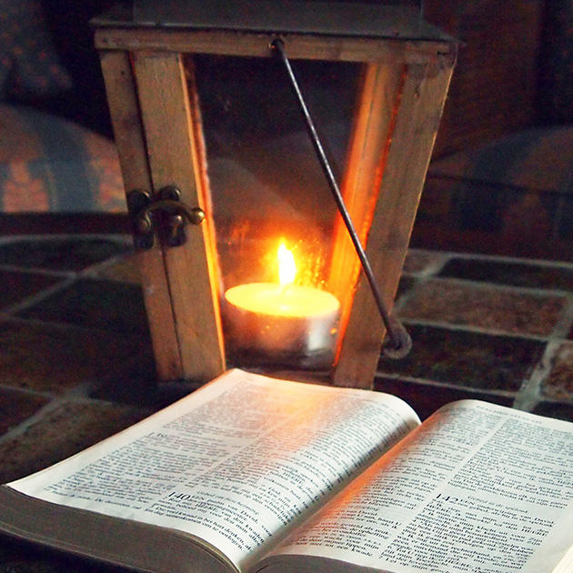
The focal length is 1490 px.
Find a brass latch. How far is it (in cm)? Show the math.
Pixel: (160, 216)
Endpoints: (129, 214), (204, 219)
Span in pixels = √((204 - 129)² + (219 - 214)²) = 75 px
Actual span ≈ 3.6 cm
Depth = focal length · actual span / span in pixels = 1490 · 3.6 / 75 = 71.5 cm
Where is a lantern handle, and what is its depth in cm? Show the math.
Pixel: (389, 322)
Endpoints: (274, 38), (402, 356)
Span in pixels = √((402 - 274)² + (356 - 38)²) = 343 px
Actual span ≈ 17.0 cm
Depth = focal length · actual span / span in pixels = 1490 · 17.0 / 343 = 73.8 cm
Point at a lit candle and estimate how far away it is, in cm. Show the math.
Pixel: (282, 317)
Endpoints: (225, 299), (336, 335)
Span in pixels = √((336 - 225)² + (335 - 299)²) = 117 px
Actual span ≈ 5.9 cm
Depth = focal length · actual span / span in pixels = 1490 · 5.9 / 117 = 75.1 cm
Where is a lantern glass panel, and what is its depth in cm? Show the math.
Pixel: (276, 206)
Endpoints: (268, 59), (286, 366)
Span in pixels = √((286 - 268)² + (366 - 59)²) = 308 px
Actual span ≈ 15.1 cm
Depth = focal length · actual span / span in pixels = 1490 · 15.1 / 308 = 73.0 cm
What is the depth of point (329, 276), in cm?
74.9
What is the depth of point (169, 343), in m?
0.76
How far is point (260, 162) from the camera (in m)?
0.72
